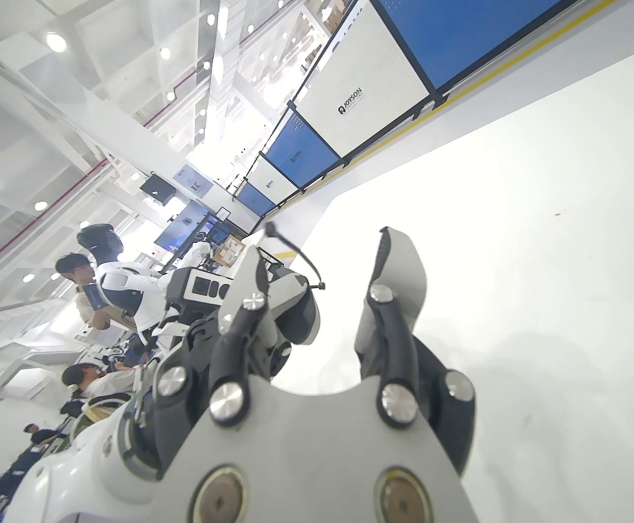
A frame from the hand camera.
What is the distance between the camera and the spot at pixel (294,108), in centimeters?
265.7 cm
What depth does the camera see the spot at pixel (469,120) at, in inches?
59.1 in
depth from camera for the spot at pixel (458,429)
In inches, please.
2.4 in
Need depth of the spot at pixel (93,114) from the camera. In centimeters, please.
350.7 cm
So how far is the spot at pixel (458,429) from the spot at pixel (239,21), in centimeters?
609.8 cm
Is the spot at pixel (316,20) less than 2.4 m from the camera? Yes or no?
no
